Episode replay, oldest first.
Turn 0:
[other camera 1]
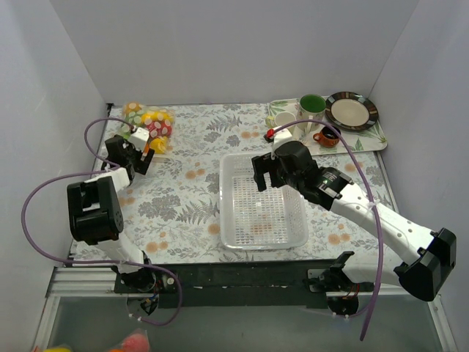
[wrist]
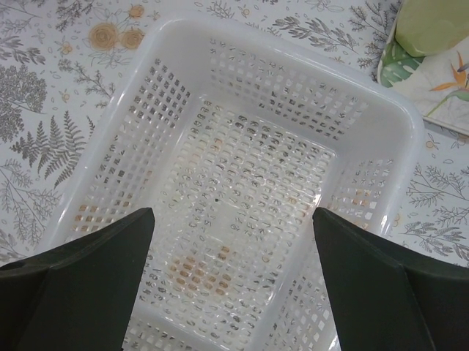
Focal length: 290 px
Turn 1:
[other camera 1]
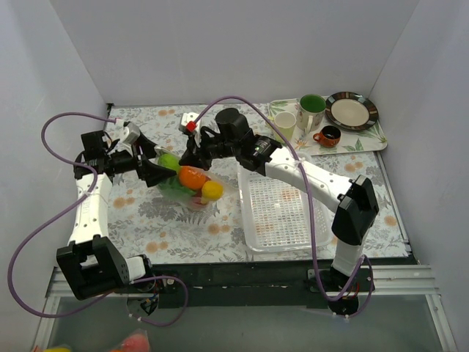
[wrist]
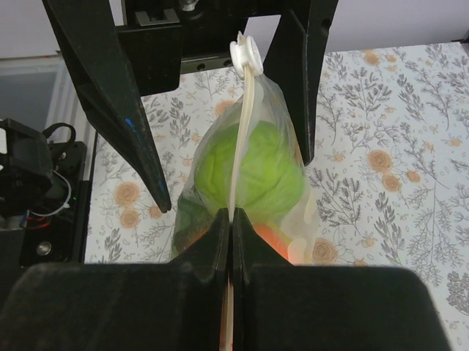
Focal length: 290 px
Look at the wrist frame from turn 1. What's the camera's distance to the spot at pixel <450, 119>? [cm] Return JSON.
{"result_cm": 49.2}

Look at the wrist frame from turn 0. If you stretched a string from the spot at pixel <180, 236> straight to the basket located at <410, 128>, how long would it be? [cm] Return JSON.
{"result_cm": 26.4}

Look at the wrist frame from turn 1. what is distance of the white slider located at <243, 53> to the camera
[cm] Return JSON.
{"result_cm": 12.1}

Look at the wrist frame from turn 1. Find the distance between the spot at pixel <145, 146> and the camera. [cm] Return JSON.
{"result_cm": 13.2}

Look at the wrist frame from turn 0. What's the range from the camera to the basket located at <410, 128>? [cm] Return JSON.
{"result_cm": 24.5}

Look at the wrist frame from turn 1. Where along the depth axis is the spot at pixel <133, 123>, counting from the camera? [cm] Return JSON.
{"result_cm": 12.7}

